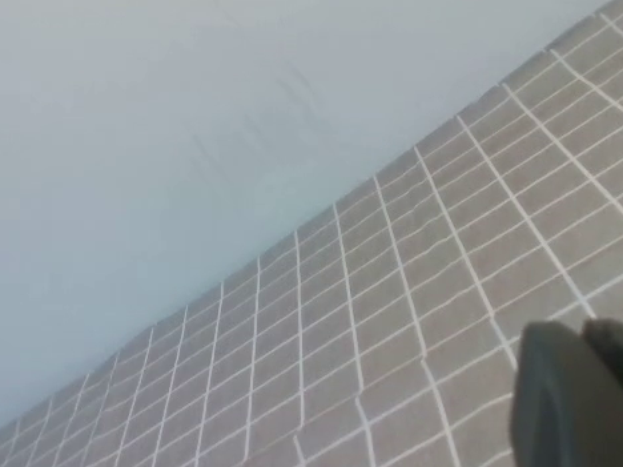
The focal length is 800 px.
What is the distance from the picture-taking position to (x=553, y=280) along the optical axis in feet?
1.642

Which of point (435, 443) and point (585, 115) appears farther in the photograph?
point (585, 115)

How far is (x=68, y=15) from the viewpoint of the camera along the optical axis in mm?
698

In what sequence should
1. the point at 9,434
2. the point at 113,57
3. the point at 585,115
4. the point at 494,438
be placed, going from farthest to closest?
the point at 9,434
the point at 113,57
the point at 585,115
the point at 494,438

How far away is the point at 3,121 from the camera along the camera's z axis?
0.737m

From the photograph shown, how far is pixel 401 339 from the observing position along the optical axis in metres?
0.550

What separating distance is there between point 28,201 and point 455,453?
0.520m

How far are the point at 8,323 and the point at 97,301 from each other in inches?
3.91

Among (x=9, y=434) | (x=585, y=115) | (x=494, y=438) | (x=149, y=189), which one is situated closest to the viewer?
(x=494, y=438)

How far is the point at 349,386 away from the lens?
54.4 centimetres

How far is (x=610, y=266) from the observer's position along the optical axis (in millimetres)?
477

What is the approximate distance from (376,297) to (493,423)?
0.197m

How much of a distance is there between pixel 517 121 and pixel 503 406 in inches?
13.40

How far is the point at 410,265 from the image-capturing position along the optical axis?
0.625 meters

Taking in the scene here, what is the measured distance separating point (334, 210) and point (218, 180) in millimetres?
121

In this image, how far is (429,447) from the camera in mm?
449

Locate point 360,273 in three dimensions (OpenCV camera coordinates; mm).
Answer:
(40, 33, 665)

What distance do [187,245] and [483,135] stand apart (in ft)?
1.044

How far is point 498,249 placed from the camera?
56.5 cm

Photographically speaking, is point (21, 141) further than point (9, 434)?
No

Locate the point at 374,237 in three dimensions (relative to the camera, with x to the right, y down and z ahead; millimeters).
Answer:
(55, 3, 704)

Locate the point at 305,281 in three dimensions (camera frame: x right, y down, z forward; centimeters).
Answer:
(-0.5, 4.3, 72.0)

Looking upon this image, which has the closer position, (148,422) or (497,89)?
(148,422)
